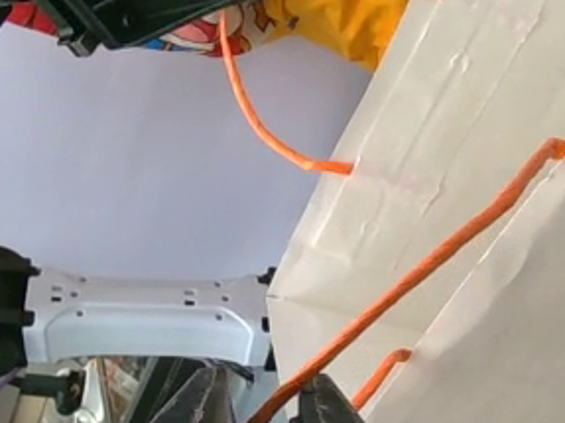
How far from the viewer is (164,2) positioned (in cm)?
33.4

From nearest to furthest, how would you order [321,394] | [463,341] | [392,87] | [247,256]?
[321,394]
[463,341]
[392,87]
[247,256]

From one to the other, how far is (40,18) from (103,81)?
0.577ft

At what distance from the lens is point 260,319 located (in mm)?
616

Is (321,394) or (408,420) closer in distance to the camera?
(321,394)

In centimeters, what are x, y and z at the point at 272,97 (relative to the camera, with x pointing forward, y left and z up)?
(89.5, 1.1, 12.8)

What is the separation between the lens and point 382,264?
1.109 ft

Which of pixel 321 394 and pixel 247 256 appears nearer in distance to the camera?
pixel 321 394

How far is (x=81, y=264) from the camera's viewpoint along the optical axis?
95.2 centimetres

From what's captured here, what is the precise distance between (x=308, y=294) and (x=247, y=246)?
65.6 centimetres

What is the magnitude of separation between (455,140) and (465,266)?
6.1 centimetres

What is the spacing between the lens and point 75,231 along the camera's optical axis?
925mm

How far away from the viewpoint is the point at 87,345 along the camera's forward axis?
598 millimetres

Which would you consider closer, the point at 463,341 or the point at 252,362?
the point at 463,341

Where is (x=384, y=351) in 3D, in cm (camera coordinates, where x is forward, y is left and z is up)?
(33.2, -4.4, -6.1)

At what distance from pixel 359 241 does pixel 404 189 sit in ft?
0.095

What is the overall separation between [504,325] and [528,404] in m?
0.041

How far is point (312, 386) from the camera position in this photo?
0.126 m

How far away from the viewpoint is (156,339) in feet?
1.996

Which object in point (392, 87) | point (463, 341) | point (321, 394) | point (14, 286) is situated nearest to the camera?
point (321, 394)

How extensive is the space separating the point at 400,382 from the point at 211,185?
737 mm

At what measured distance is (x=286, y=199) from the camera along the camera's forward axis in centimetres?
97.0

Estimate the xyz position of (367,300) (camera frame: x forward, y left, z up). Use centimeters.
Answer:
(34.5, -3.8, -4.0)
